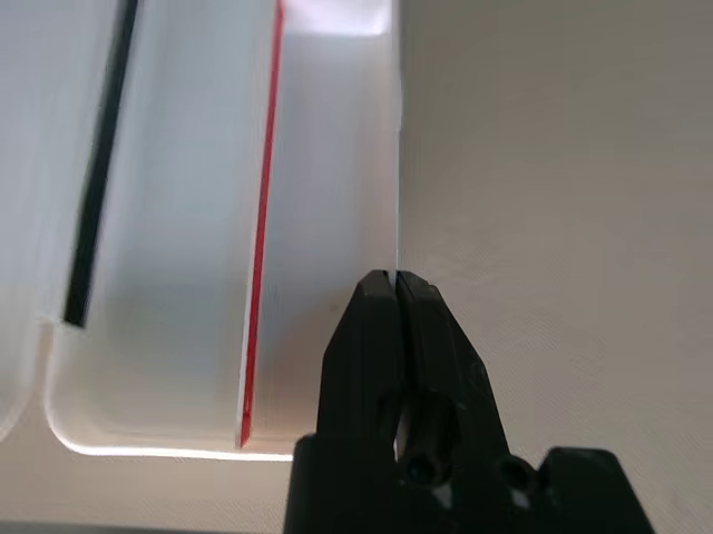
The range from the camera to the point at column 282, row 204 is 155 millimeters.
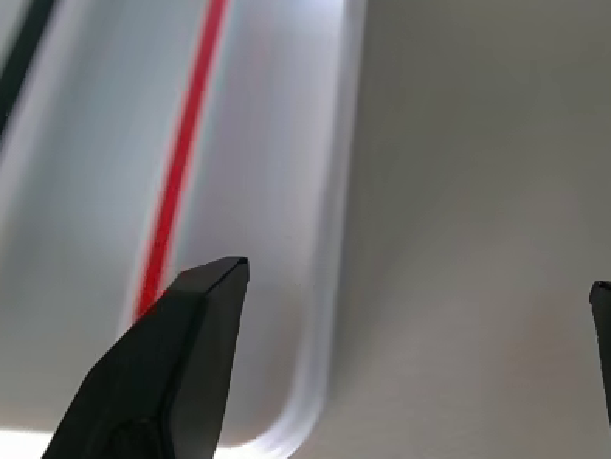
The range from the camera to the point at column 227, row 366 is 110 millimeters.
